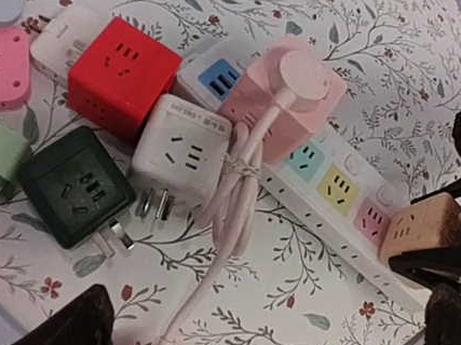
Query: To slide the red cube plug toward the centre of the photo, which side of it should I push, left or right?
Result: Left.
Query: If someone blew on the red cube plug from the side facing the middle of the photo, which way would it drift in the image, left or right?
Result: Left.
